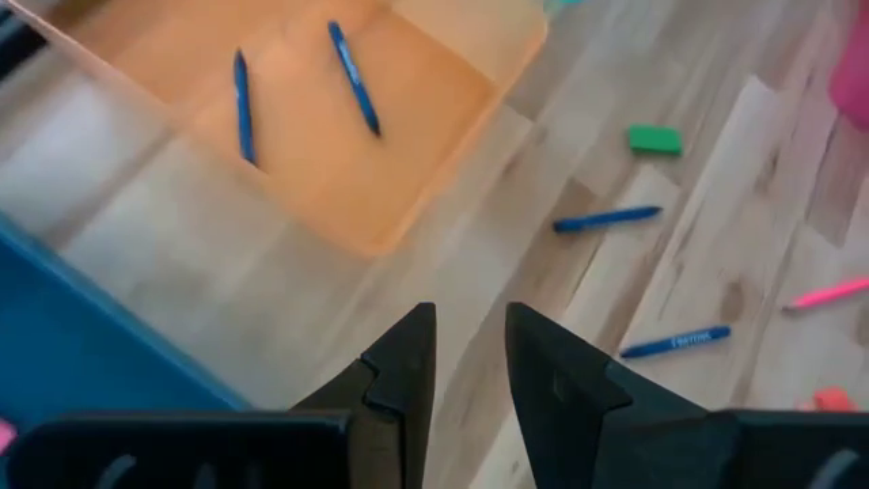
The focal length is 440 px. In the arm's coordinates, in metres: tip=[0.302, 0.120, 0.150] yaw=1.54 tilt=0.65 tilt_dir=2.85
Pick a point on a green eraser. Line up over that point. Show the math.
Green eraser: at (649, 137)
Spot straight below the gripper: (403, 354)
Offset right in the picture ≈ 0.187 m
Offset up in the picture ≈ 0.163 m
Picture right, in the arm's axes = (cos(yaw), sin(yaw)) = (cos(1.54), sin(1.54)) = (0.031, 1.000)
Picture up, in the arm's axes = (-sin(yaw), cos(yaw)) = (-1.000, 0.031)
Move = offset right × picture right + offset up × picture up = 0.187 × (0.031, 1.000) + 0.163 × (-1.000, 0.031) = (-0.157, 0.192) m
Target = tip + move = (0.302, 0.120) + (-0.157, 0.192) = (0.145, 0.312) m
Length of the move = √((-0.157)² + 0.192²) = 0.248 m
Already lined up (within 0.02 m)? 0.248 ≥ 0.02, so no
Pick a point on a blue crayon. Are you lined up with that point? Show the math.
Blue crayon: at (695, 338)
Spot straight below the gripper: (403, 354)
Offset right in the picture ≈ 0.203 m
Offset up in the picture ≈ 0.011 m
Picture right, in the arm's axes = (cos(yaw), sin(yaw)) = (cos(1.54), sin(1.54)) = (0.031, 1.000)
Picture up, in the arm's axes = (-sin(yaw), cos(yaw)) = (-1.000, 0.031)
Move = offset right × picture right + offset up × picture up = 0.203 × (0.031, 1.000) + 0.011 × (-1.000, 0.031) = (-0.005, 0.203) m
Target = tip + move = (0.302, 0.120) + (-0.005, 0.203) = (0.297, 0.323) m
Length of the move = √((-0.005)² + 0.203²) = 0.203 m
Lined up (within 0.02 m)? 0.203 ≥ 0.02, so no
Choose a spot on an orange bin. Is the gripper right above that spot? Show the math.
Orange bin: at (444, 52)
Spot straight below the gripper: (403, 354)
Offset right in the picture ≈ 0.025 m
Offset up in the picture ≈ 0.218 m
Picture right, in the arm's axes = (cos(yaw), sin(yaw)) = (cos(1.54), sin(1.54)) = (0.031, 1.000)
Picture up, in the arm's axes = (-sin(yaw), cos(yaw)) = (-1.000, 0.031)
Move = offset right × picture right + offset up × picture up = 0.025 × (0.031, 1.000) + 0.218 × (-1.000, 0.031) = (-0.217, 0.032) m
Target = tip + move = (0.302, 0.120) + (-0.217, 0.032) = (0.085, 0.152) m
Length of the move = √((-0.217)² + 0.032²) = 0.219 m
Lined up (within 0.02 m)? 0.219 ≥ 0.02, so no
